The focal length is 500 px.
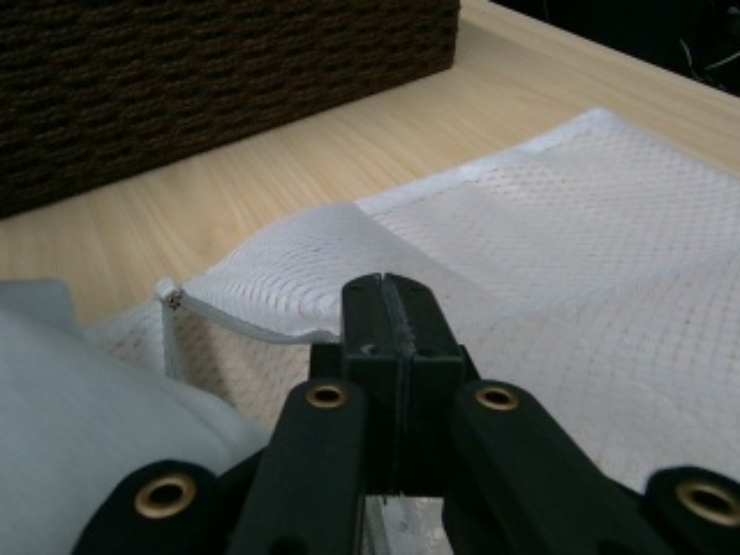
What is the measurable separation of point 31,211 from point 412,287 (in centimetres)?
29.6

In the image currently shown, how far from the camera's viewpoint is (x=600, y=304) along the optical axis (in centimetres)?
23.7

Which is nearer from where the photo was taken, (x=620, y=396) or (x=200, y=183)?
(x=620, y=396)

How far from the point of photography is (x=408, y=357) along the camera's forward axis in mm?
78

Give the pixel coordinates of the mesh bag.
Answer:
[595,267]

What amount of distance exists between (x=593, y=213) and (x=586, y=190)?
0.02 m

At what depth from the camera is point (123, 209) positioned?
296 millimetres

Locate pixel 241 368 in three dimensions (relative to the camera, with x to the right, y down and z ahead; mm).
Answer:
(-56, 40, 216)

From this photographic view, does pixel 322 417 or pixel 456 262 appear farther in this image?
pixel 456 262

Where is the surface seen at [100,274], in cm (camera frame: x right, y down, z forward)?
(-14.5, -0.2, 25.9)

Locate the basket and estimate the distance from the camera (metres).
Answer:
[132, 79], 0.283 metres

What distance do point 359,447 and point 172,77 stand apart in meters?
0.30

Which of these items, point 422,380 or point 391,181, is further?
point 391,181

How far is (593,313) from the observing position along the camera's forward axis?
0.23m

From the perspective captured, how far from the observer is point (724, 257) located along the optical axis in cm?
25.6

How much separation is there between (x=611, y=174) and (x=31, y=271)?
13.19 inches

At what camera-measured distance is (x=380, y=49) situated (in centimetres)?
36.2

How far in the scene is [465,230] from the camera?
0.27 meters

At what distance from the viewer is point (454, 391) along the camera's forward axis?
0.08m
